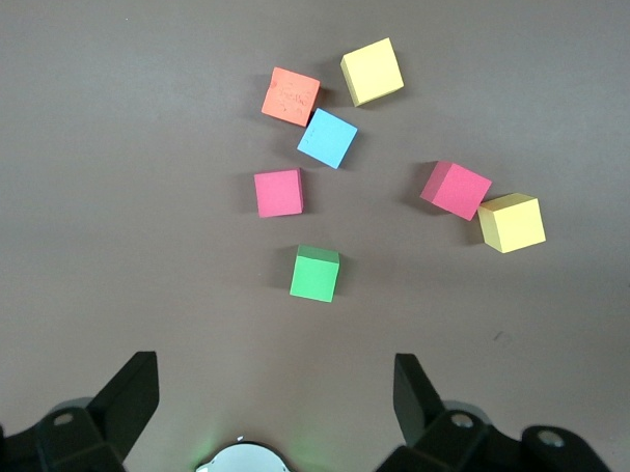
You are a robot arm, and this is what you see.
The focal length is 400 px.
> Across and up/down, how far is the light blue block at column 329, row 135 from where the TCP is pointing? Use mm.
right: 47mm, up: 151mm
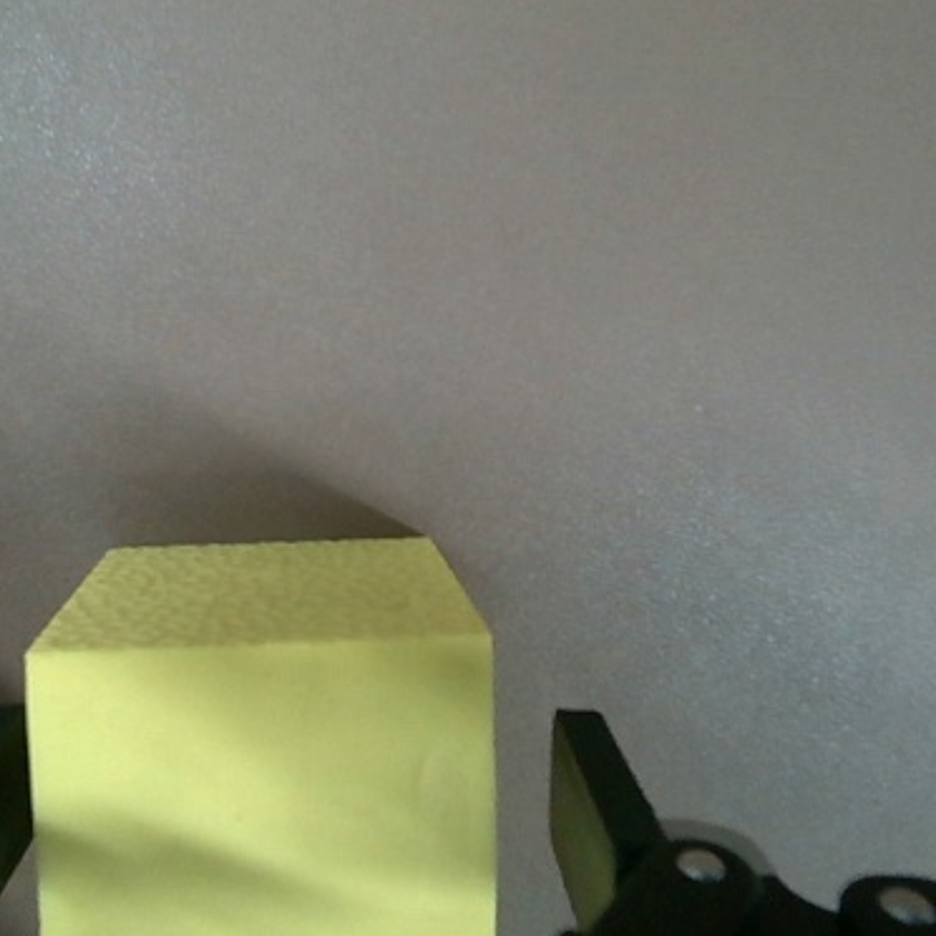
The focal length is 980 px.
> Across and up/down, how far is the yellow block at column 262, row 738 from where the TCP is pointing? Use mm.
left: 1mm, up: 24mm
